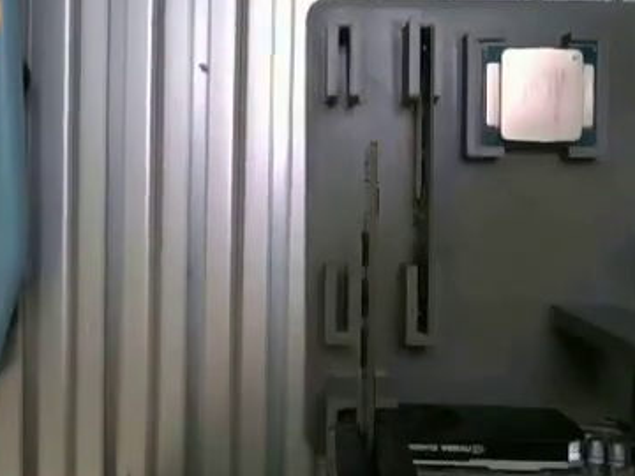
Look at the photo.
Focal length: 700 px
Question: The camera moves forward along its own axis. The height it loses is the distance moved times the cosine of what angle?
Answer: 3 degrees

